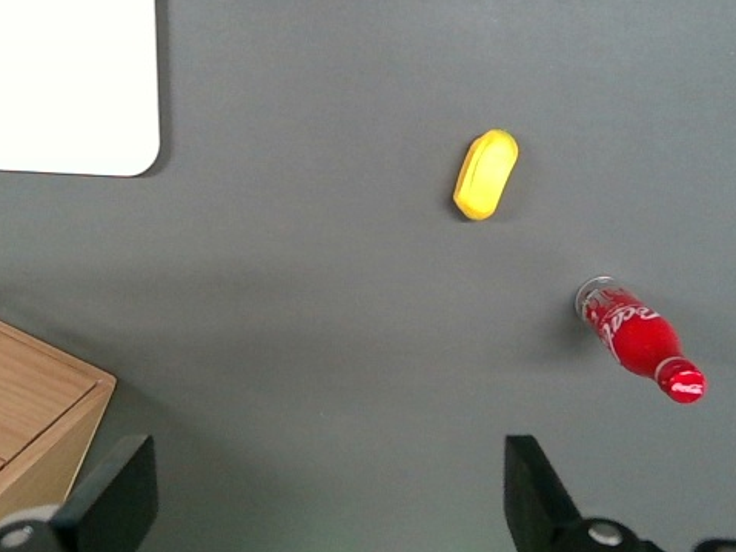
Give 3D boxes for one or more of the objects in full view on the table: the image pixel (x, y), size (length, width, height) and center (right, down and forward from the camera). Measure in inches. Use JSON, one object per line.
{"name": "red soda bottle", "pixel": [638, 337], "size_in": [1.6, 1.6, 7.2], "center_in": [8.6, 1.6, 19.8]}
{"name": "yellow plastic object", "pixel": [486, 168], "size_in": [3.1, 1.6, 1.8], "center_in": [4.1, -3.7, 21.2]}

